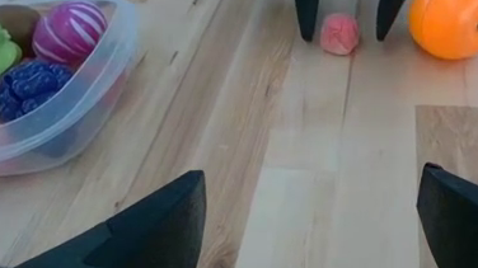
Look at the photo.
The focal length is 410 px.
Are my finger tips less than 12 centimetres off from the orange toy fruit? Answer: No
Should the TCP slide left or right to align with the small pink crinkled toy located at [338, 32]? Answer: right
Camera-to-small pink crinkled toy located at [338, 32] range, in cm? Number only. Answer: 29.8
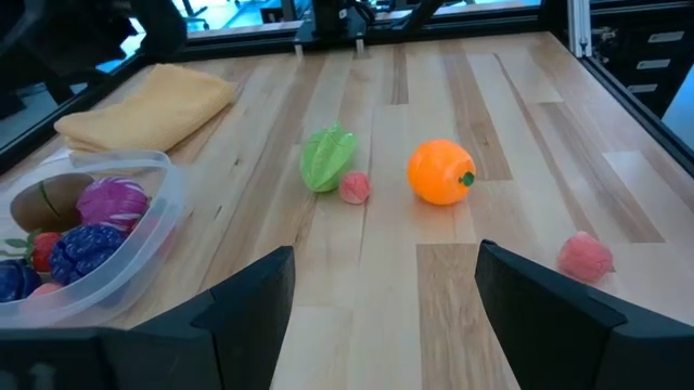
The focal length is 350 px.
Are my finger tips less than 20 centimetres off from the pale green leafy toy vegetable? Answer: No
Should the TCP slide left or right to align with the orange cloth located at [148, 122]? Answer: left
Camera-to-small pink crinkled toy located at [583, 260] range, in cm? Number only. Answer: 23.2
